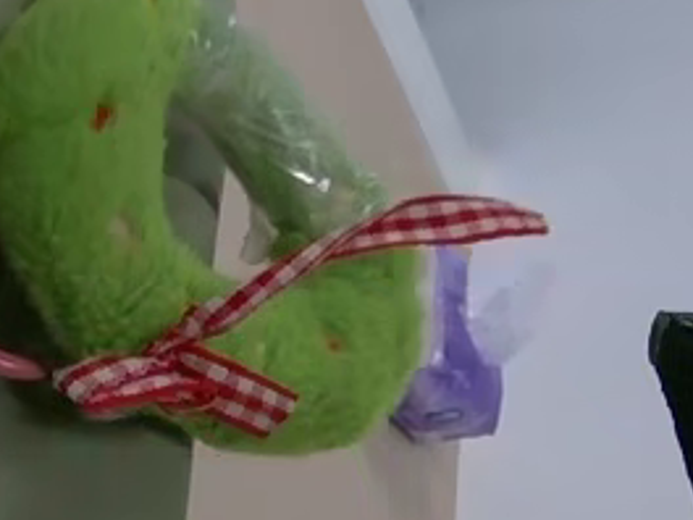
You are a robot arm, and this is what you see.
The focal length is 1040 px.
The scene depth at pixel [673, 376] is 10.6 cm.
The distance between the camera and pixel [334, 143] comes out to 14.3 cm.
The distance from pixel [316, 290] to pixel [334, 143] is 2.2 cm.
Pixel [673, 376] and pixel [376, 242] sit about 4.0 cm from each other.
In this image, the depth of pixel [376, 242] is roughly 13.2 cm.
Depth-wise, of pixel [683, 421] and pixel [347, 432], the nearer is pixel [683, 421].
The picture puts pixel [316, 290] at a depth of 13.3 cm.
